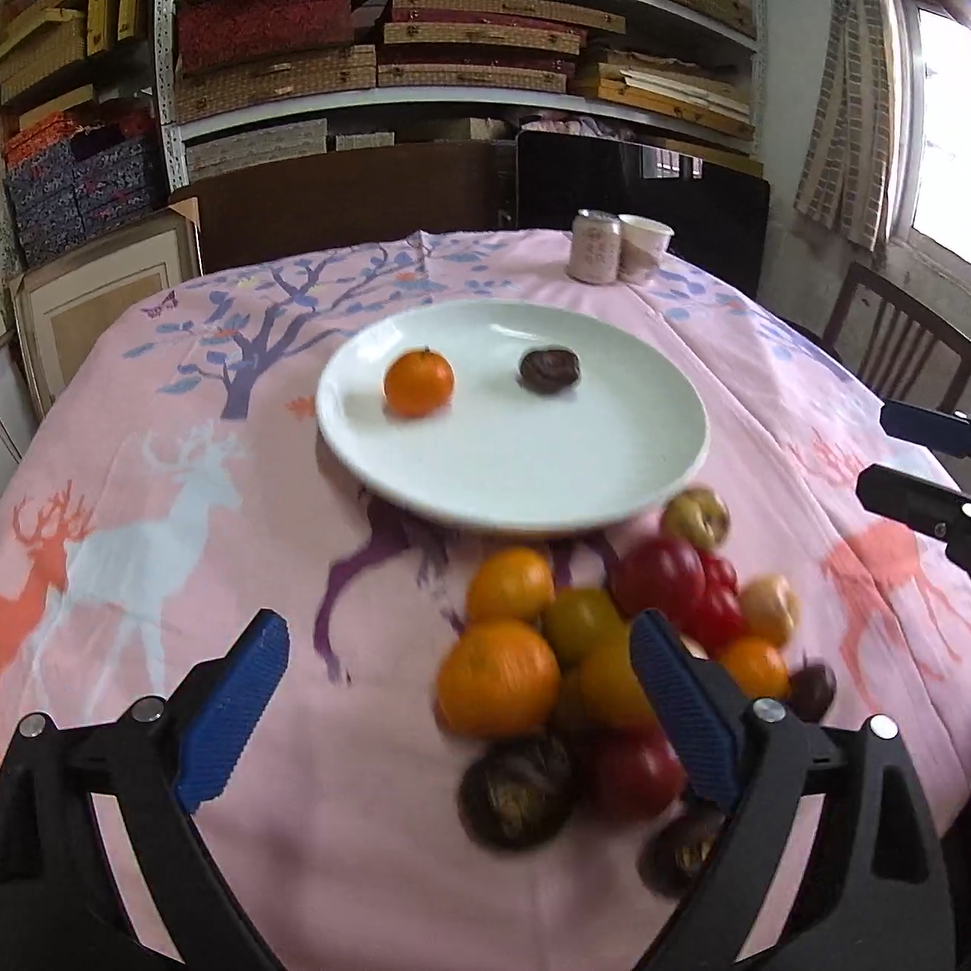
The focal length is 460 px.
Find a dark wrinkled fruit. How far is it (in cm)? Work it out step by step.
Location: (548, 369)
Opposite edges: (519, 373), (580, 369)
Size in the image = √((580 − 519)² + (373 − 369)²) = 61 px
Real size ≈ 4.4 cm
Depth = focal length × real size / size in the image = 460 × 4.4 / 61 = 33.2 cm
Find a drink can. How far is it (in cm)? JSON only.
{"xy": [593, 246], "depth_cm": 48.7}
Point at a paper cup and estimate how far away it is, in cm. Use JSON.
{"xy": [644, 243], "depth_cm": 48.2}
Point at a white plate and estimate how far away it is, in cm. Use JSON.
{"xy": [509, 493], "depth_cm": 25.5}
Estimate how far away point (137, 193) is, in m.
0.848
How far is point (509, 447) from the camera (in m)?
0.282
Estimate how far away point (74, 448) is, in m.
0.286
